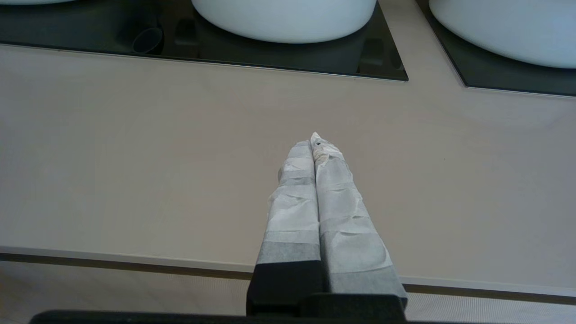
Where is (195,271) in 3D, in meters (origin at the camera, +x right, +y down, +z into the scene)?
(-0.073, 0.084, 0.222)

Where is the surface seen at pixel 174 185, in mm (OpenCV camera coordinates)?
(-106, 21, 267)

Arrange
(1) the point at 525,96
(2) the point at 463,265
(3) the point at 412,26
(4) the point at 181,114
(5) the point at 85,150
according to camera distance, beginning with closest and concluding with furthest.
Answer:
(2) the point at 463,265, (5) the point at 85,150, (4) the point at 181,114, (1) the point at 525,96, (3) the point at 412,26

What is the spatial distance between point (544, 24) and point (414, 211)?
0.333 metres

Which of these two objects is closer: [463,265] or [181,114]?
[463,265]

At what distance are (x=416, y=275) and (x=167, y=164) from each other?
0.788 ft

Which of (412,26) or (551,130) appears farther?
(412,26)

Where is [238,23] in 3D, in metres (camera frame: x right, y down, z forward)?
(-0.073, -0.197, 0.411)

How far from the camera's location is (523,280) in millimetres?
230

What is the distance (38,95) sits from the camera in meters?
0.331

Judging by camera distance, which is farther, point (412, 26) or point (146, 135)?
point (412, 26)

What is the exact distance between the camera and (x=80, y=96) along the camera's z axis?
0.335 m

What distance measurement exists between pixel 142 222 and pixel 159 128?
112 millimetres

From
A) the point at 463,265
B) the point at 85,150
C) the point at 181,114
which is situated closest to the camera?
the point at 463,265

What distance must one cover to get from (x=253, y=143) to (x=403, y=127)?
0.570 ft

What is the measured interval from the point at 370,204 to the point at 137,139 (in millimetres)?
242

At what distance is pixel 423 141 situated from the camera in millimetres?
321

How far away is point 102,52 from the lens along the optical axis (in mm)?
390

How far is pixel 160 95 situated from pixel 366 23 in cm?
35.1

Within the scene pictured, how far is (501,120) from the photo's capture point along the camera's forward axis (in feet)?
1.154

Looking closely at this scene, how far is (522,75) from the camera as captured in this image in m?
0.410

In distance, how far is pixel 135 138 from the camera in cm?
30.0

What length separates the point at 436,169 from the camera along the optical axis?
0.297 m
